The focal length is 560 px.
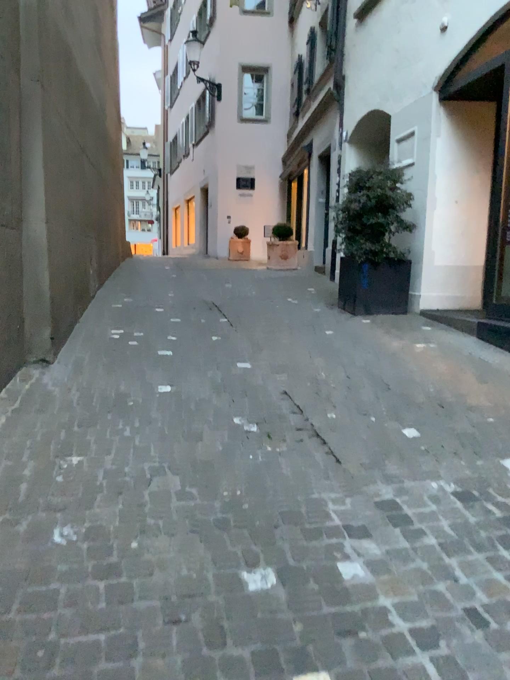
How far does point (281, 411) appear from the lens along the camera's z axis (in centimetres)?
335

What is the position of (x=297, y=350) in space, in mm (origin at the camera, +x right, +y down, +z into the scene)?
(362, 151, 4680)

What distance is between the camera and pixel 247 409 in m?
3.36

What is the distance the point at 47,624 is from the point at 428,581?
3.96ft

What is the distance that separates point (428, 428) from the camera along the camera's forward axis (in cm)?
313

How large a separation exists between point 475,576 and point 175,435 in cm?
154

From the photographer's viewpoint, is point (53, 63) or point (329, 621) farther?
point (53, 63)

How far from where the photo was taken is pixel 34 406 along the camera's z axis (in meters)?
3.13

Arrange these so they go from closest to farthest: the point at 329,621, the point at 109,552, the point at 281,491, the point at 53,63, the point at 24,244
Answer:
the point at 329,621 < the point at 109,552 < the point at 281,491 < the point at 24,244 < the point at 53,63

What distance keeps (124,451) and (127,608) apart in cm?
104

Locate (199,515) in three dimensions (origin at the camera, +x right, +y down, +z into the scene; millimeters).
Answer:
(-211, 706, 2172)

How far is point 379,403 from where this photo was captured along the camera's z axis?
138 inches

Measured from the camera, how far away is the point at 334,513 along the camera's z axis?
228cm

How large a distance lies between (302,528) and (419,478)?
0.72 meters

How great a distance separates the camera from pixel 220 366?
4.14 m

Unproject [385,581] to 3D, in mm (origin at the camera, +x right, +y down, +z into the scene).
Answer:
(439, 834, 1882)

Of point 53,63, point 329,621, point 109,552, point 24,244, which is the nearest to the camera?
point 329,621

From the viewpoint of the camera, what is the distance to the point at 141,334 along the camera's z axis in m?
4.87

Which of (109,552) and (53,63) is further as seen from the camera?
(53,63)

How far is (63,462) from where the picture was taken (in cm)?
250

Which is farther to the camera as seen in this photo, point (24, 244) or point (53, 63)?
point (53, 63)

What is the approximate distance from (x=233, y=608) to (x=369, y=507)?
833 mm

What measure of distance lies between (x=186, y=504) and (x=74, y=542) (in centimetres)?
46
